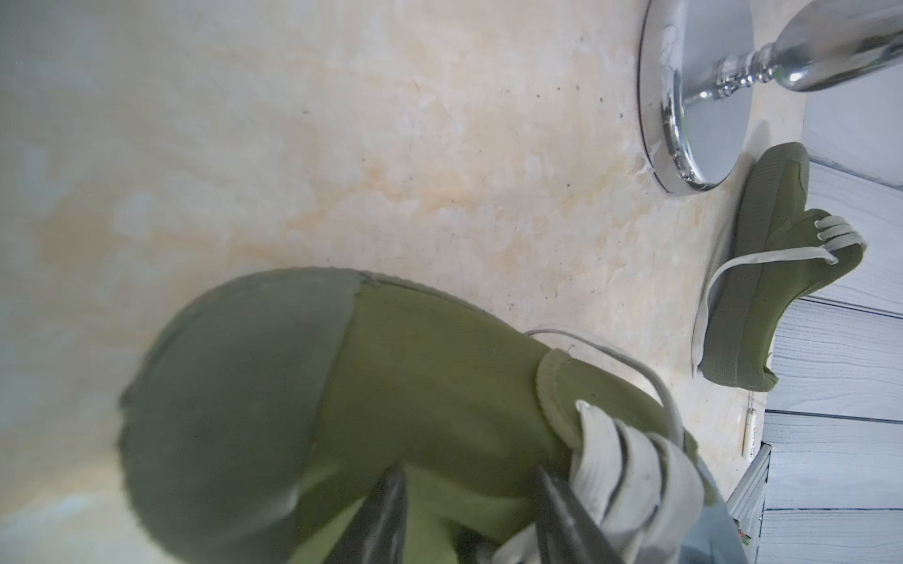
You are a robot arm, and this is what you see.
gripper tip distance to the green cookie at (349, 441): No green cookie in this image.
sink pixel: Can't see any sink.
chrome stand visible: Yes.
